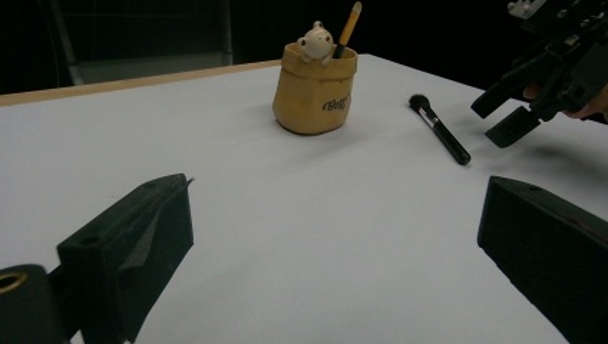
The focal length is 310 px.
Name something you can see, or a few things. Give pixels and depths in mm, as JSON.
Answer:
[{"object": "orange pencil", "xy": [349, 25], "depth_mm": 256}]

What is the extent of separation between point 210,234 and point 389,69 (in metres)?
0.495

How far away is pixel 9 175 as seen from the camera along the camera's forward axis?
0.744ft

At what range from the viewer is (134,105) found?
1.148ft

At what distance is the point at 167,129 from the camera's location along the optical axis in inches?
12.16

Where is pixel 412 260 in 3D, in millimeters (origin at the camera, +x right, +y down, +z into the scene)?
(69, 56, 198)

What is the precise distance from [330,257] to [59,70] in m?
1.685

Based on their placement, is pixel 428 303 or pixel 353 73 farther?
pixel 353 73

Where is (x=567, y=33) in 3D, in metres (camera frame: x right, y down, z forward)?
(0.230, -0.122, 0.271)

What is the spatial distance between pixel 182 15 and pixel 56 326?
1.802 metres

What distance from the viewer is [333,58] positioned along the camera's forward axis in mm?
297

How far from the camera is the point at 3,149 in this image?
25.3 centimetres

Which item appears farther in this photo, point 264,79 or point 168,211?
point 264,79

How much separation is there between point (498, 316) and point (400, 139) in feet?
0.670

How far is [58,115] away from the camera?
0.313m

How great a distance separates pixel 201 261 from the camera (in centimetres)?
18.1

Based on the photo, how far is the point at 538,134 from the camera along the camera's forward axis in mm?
387

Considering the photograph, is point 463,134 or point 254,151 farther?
point 463,134
